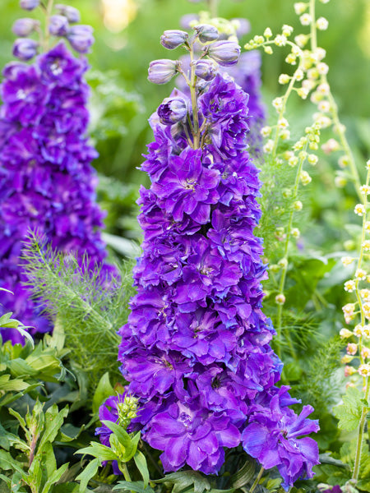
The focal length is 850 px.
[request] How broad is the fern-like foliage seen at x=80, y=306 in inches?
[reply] 3.0 in
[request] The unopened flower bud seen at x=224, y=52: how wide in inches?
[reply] 0.7 in
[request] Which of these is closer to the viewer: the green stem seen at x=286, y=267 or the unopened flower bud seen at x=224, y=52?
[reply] the unopened flower bud
